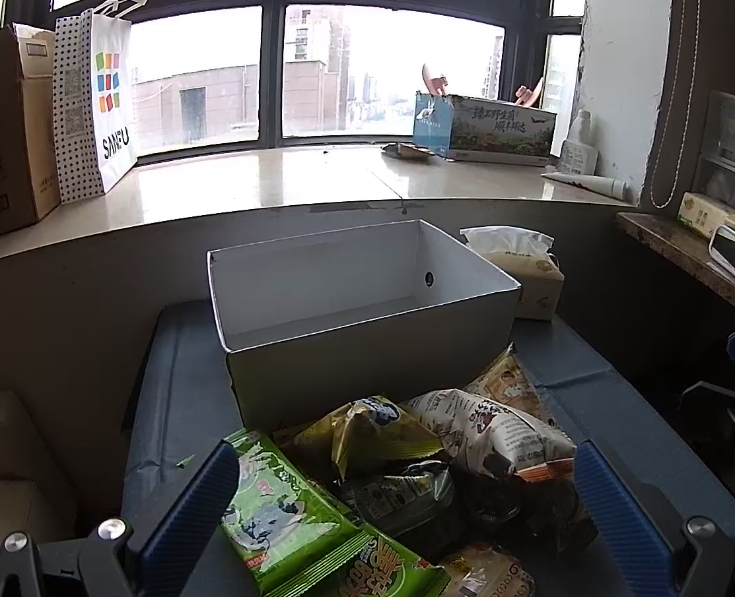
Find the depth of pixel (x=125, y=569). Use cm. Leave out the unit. 5.7
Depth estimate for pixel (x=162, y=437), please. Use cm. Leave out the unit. 35.8
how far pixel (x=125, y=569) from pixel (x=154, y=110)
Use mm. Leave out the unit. 1159
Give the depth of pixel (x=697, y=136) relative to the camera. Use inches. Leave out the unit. 25.8
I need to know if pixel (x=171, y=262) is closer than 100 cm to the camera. Yes
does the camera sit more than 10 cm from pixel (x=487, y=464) Yes
